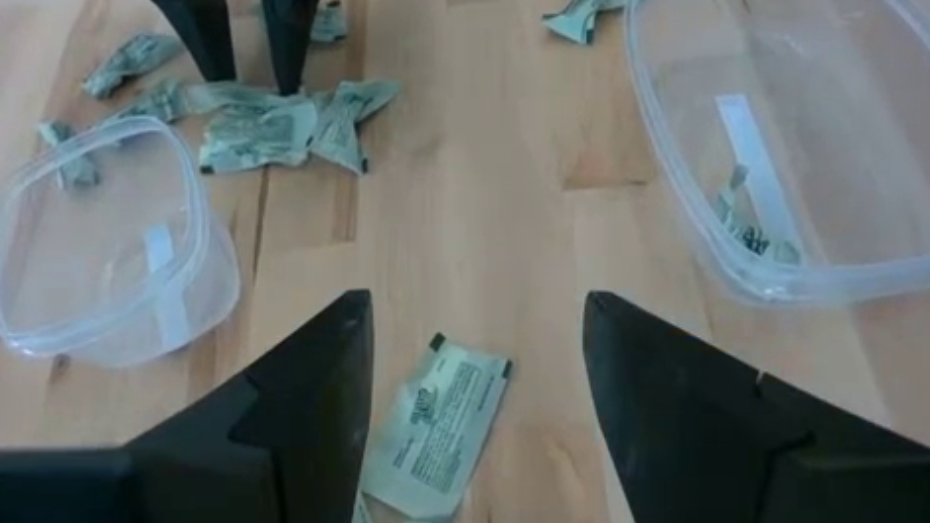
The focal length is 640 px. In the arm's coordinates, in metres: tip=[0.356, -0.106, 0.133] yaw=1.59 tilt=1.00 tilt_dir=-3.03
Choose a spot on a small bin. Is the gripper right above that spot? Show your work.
Small bin: at (101, 249)
Spot straight below the gripper: (508, 491)
Gap right in the image ~ -0.178 m
Gap up in the image ~ 0.110 m
Image right, in the arm's axes = (cos(yaw), sin(yaw)) = (cos(1.59), sin(1.59)) = (-0.019, 1.000)
Image up, in the arm's axes = (-sin(yaw), cos(yaw)) = (-1.000, -0.019)
Move = gap right * image right + gap up * image up = -0.178 * (-0.019, 1.000) + 0.110 * (-1.000, -0.019) = (-0.107, -0.180) m
Target = tip + move = (0.356, -0.106) + (-0.107, -0.180) = (0.249, -0.286) m
Distance to move = sqrt((-0.107)**2 + (-0.180)**2) = 0.209 m
Lined up (within 0.02 m)? 0.209 >= 0.02, so no
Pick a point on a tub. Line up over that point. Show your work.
Tub: at (822, 123)
Spot straight below the gripper: (508, 491)
Gap right in the image ~ 0.138 m
Gap up in the image ~ 0.129 m
Image right, in the arm's axes = (cos(yaw), sin(yaw)) = (cos(1.59), sin(1.59)) = (-0.019, 1.000)
Image up, in the arm's axes = (-sin(yaw), cos(yaw)) = (-1.000, -0.019)
Move = gap right * image right + gap up * image up = 0.138 * (-0.019, 1.000) + 0.129 * (-1.000, -0.019) = (-0.132, 0.136) m
Target = tip + move = (0.356, -0.106) + (-0.132, 0.136) = (0.224, 0.030) m
Distance to move = sqrt((-0.132)**2 + 0.136**2) = 0.190 m
Lined up already (within 0.02 m)? 0.190 >= 0.02, so no
